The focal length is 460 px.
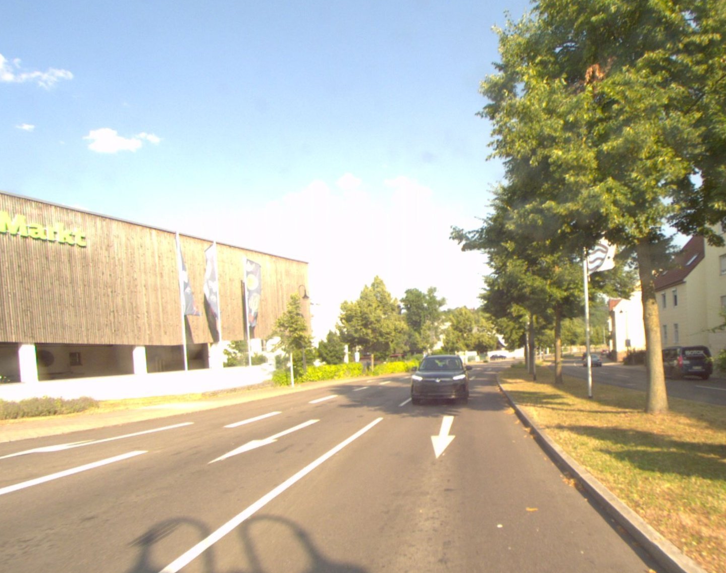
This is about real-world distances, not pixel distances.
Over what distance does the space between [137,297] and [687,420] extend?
949 inches

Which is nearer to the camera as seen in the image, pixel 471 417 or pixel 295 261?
pixel 471 417

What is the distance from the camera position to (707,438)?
6.48 m

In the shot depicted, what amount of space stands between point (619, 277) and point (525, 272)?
12.6 ft

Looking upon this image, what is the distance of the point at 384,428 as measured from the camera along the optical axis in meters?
10.5

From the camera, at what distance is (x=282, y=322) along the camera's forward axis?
2829 centimetres

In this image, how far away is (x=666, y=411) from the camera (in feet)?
32.4

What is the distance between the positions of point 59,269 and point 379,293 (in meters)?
23.8

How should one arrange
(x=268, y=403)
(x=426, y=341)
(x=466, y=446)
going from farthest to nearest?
1. (x=426, y=341)
2. (x=268, y=403)
3. (x=466, y=446)

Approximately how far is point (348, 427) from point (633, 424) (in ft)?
21.3

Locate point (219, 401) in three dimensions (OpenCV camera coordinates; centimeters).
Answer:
(-590, 498, 2024)

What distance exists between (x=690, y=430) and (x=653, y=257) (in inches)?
184

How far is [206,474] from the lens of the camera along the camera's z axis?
7107 mm

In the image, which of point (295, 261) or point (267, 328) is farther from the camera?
point (295, 261)

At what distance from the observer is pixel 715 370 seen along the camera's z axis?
5021 millimetres

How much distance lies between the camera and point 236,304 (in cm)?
2988

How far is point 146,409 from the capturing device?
59.0 feet

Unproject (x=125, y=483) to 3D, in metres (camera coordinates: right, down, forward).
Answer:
(-3.32, 2.84, 6.82)

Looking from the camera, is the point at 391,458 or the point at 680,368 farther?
the point at 680,368

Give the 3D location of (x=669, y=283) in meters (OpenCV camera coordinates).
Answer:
(24.87, -0.46, 34.28)

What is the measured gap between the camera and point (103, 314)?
76.4 ft

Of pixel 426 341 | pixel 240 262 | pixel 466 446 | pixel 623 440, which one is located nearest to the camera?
pixel 623 440

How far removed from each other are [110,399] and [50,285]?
5435mm
